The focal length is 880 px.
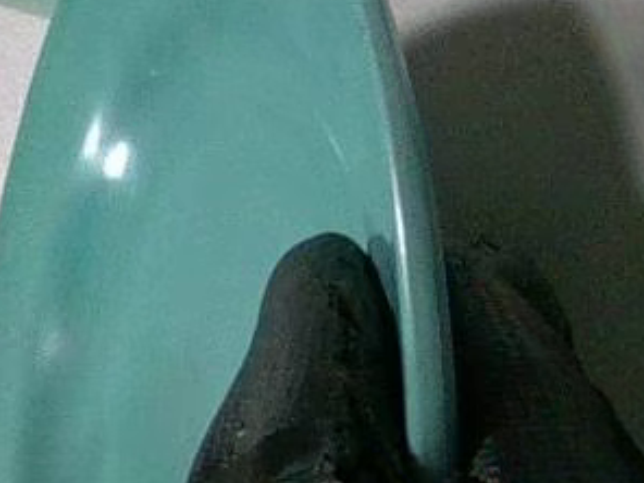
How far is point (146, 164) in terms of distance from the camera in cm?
20.0

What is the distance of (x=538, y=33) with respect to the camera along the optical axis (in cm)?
16.2

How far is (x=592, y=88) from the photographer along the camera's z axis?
148mm

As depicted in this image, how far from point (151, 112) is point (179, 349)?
53 mm

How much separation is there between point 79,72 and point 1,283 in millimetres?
62

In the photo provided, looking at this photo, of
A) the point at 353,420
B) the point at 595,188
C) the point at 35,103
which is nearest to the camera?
the point at 353,420

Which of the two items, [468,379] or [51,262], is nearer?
[468,379]

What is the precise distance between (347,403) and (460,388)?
0.010 meters

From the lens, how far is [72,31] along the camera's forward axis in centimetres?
20.3

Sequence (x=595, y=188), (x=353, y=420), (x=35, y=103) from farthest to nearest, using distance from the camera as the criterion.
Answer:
(x=35, y=103) → (x=595, y=188) → (x=353, y=420)

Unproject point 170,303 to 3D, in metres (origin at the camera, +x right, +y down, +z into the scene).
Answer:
(-0.032, 0.013, 0.188)

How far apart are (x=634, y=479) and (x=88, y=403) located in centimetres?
17.1

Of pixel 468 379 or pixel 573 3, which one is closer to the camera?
pixel 468 379

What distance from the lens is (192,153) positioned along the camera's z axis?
0.180 m

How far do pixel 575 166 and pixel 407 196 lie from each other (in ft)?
0.281

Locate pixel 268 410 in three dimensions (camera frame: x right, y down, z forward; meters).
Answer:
(-0.004, 0.013, 0.070)

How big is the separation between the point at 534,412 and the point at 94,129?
0.168m

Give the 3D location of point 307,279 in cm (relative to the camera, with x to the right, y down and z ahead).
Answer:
(-0.1, 0.3, 8.1)

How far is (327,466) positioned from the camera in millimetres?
63

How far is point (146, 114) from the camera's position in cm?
19.7

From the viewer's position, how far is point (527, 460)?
2.57 inches

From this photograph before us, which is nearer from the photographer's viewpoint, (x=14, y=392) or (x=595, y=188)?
(x=595, y=188)

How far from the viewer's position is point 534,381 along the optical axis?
70 millimetres
